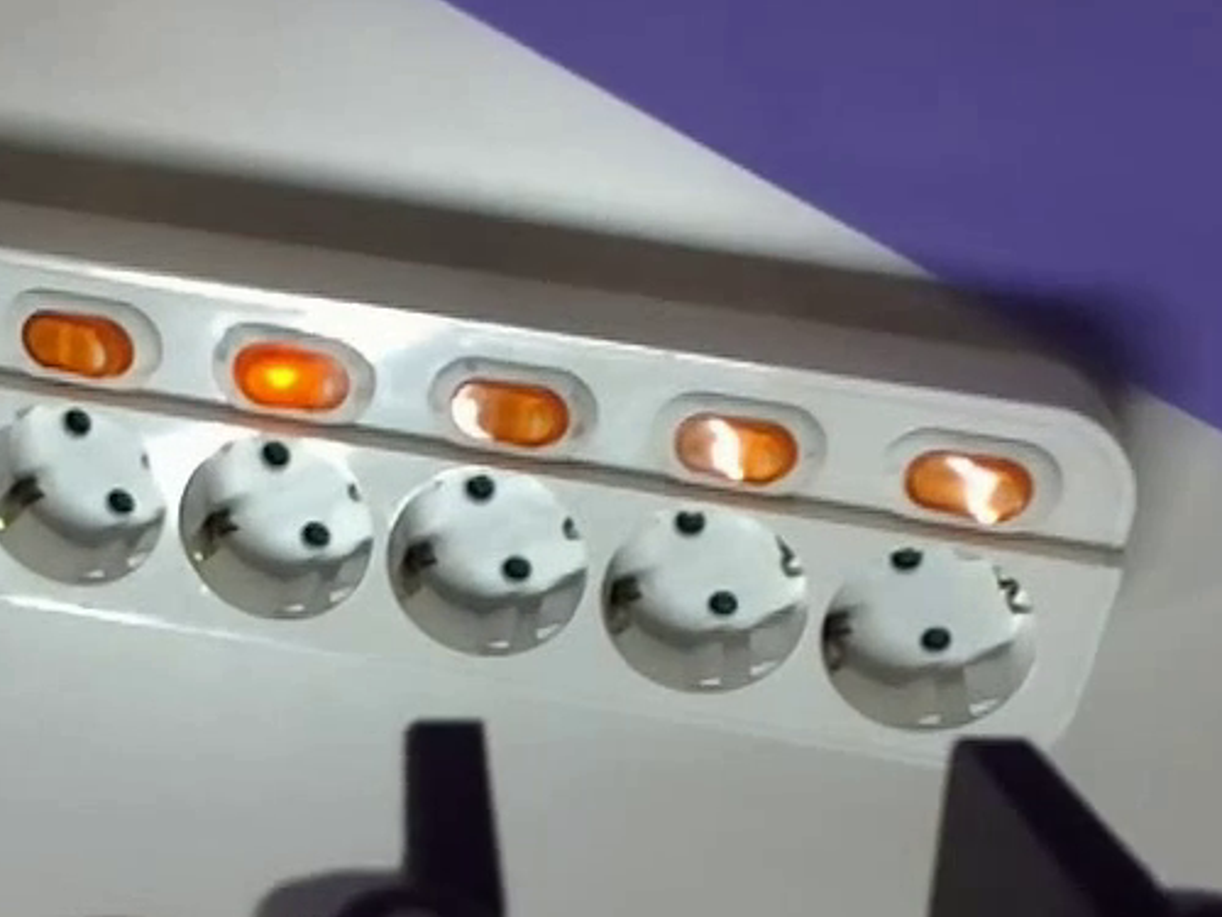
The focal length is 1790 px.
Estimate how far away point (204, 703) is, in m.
0.416
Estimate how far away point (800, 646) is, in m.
0.351
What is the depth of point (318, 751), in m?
0.418
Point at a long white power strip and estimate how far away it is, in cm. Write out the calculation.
Position in the image: (580, 495)
Edges: (282, 642), (340, 255)
Size in the image = sqrt((340 - 282)^2 + (642 - 255)^2) = 391 px
Real size ≈ 7.7 cm
Distance from the camera = focal length * real size / size in the image = 1790 * 7.7 / 391 = 35.3 cm
